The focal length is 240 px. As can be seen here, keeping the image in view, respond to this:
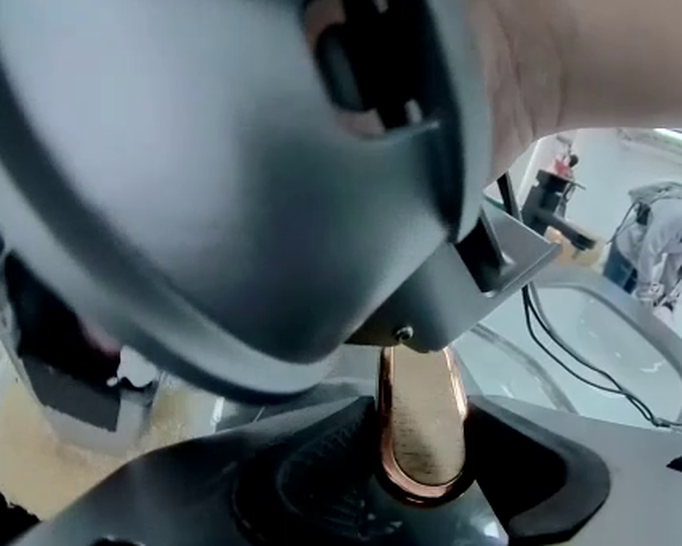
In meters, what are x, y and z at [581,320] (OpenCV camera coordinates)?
(0.396, 0.082, 0.273)

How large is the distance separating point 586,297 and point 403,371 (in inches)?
20.71

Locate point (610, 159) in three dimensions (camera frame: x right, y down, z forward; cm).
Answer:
(497.1, -237.3, 257.2)

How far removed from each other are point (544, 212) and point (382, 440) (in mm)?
392

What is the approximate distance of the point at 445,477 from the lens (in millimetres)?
52

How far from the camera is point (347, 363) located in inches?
7.10

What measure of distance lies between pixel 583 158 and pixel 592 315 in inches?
193.00

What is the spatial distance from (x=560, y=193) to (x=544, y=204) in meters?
0.031

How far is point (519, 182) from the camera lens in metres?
3.000

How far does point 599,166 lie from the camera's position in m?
2.684

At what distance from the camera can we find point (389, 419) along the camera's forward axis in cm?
6.4

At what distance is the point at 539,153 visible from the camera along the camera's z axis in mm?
2712

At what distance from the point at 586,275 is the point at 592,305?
15.8 centimetres

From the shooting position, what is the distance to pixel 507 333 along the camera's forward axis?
22.3cm

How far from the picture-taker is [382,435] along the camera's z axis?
0.205 feet

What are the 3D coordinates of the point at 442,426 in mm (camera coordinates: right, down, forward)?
(27, 45, 59)

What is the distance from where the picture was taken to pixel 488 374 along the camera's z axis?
6.57 inches
